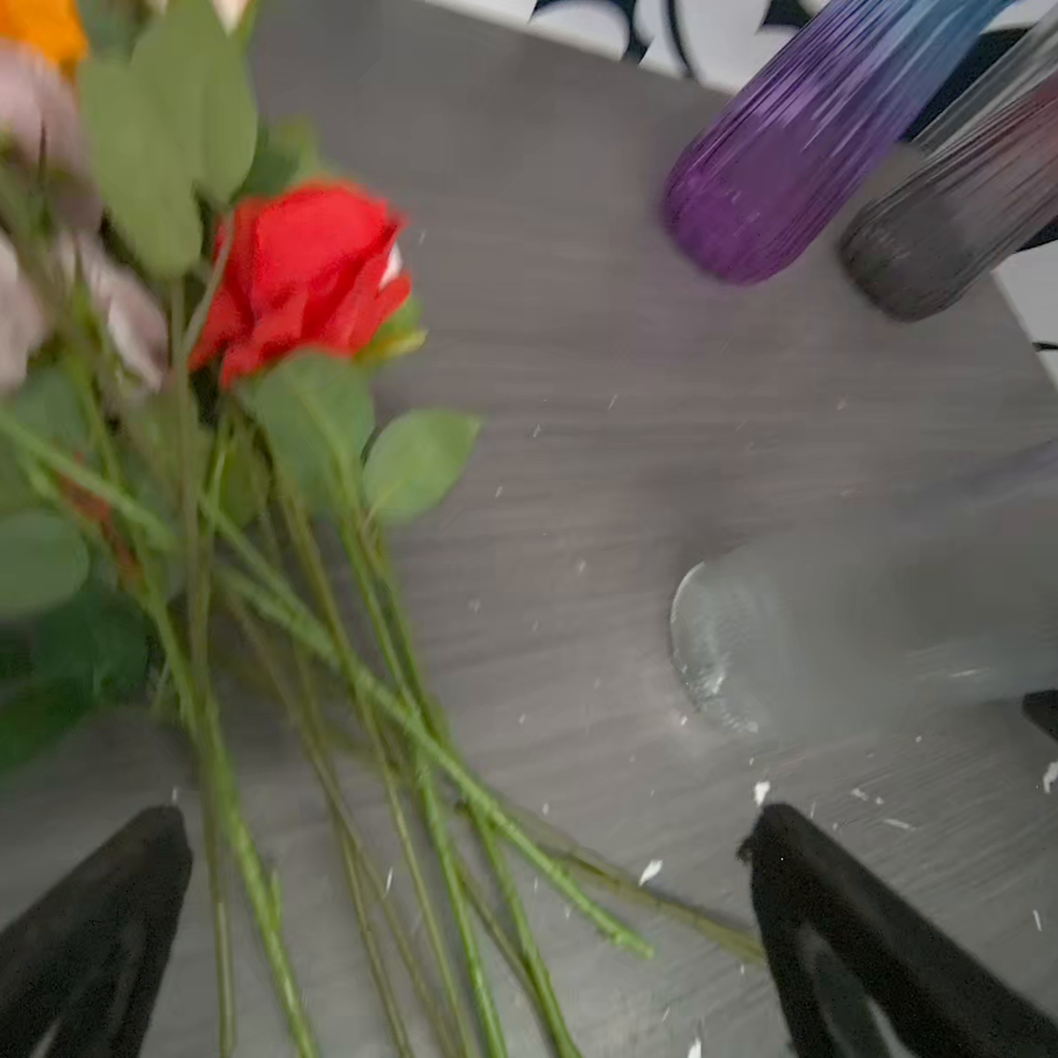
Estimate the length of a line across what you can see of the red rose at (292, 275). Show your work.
Real size ≈ 4.5 cm
Edge pixels: (275, 198), (309, 346)
Apparent size = √((309 − 275)² + (346 − 198)²) = 152 px
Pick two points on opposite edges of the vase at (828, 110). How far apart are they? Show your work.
Real size ≈ 8.5 cm
Edge pixels: (770, 60), (882, 157)
Apparent size = √((882 − 770)² + (157 − 60)²) = 148 px
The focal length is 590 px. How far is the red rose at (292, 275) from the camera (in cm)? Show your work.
Distance = focal length × real size ÷ apparent size = 590 × 4.5 ÷ 152 = 17.5 cm
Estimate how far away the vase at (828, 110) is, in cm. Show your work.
Distance = focal length × real size ÷ apparent size = 590 × 8.5 ÷ 148 = 33.9 cm
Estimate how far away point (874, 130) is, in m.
0.335
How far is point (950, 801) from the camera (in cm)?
32.5
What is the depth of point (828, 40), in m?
0.323
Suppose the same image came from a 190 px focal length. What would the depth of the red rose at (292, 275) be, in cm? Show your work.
Distance = focal length × real size ÷ apparent size = 190 × 4.5 ÷ 152 = 5.6 cm
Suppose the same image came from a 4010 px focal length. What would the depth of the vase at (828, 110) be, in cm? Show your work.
Distance = focal length × real size ÷ apparent size = 4010 × 8.5 ÷ 148 = 230.3 cm
